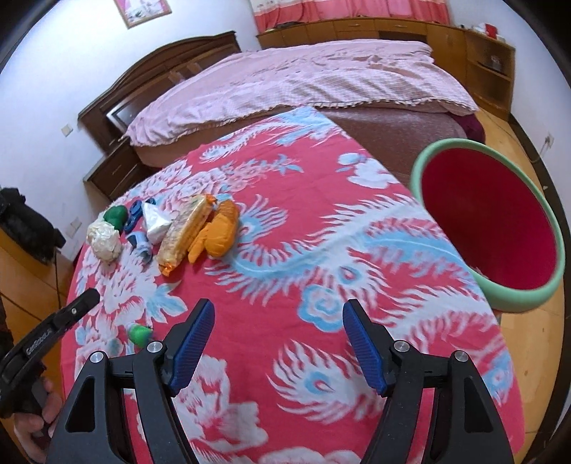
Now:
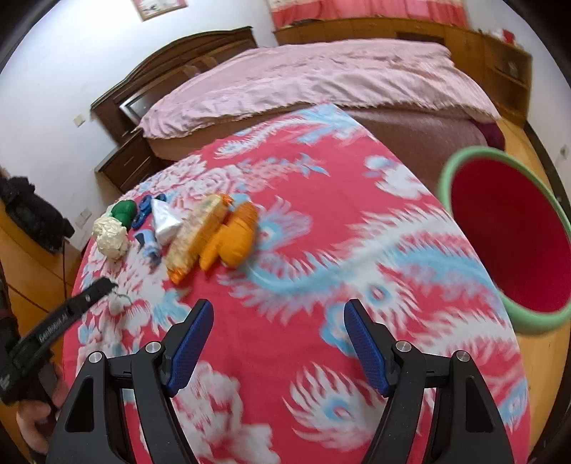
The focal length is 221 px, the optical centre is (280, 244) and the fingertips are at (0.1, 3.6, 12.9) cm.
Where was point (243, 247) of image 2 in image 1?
[226, 240]
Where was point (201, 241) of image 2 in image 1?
[188, 237]
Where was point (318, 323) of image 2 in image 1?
[295, 304]
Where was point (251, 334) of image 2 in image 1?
[235, 317]
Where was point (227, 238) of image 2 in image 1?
[211, 233]
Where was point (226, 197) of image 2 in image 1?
[210, 197]
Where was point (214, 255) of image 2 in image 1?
[200, 249]
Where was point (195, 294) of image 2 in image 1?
[184, 286]
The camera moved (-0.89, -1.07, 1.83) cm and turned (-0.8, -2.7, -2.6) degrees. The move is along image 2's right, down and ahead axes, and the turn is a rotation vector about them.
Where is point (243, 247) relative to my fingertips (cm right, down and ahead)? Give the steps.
In image 1: (226, 240)
Lens distortion: too large to triangulate
Estimated depth: about 16.7 cm
Right of the camera = (x - centre x) * depth / focal length = (243 - 280) * 16.7 / 221 = -2.8 cm
Down from the camera = (y - centre y) * depth / focal length = (247 - 244) * 16.7 / 221 = 0.2 cm
Offset = (right, down, depth) - fingertips = (-2.8, 0.2, 16.7) - (0.1, 3.6, 12.9) = (-2.9, -3.4, 3.8) cm
Between the fingers? no
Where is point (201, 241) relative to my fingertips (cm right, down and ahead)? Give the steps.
In image 1: (188, 237)
Lens distortion: small
Without the rotation = (188, 237) rotated by (0.8, 2.7, 2.6) degrees = (200, 230)
Parallax in y = 230 - 241 = -11 px
Pixels from centre = 230 - 244 = -14 px
Depth = (focal length * move down - pixels from centre * move ahead) / parallax = (221 * (-1.07) - (-14) * 1.83) / (-11) = (-236.47 - (-25.62)) / (-11) = -210.85 / (-11) = 19.2 cm
Right of the camera: about -7.2 cm
Down from the camera: about -0.3 cm
Offset = (right, down, depth) - fingertips = (-7.2, -0.3, 19.2) - (0.1, 3.6, 12.9) = (-7.3, -3.9, 6.3) cm
Between the fingers? no
